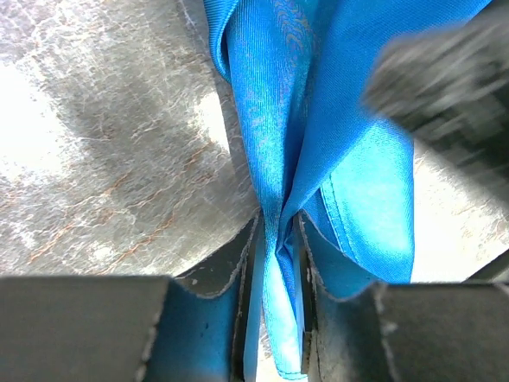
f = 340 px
Operator: pointing line of jaws within 1.3 in of the cloth @ (298, 34)
True or false?
Robot: False
Operator: If the end effector travels 0.72 in straight along where it's pointed, does it stop short of the cloth @ (298, 34)? True or false?
Robot: True
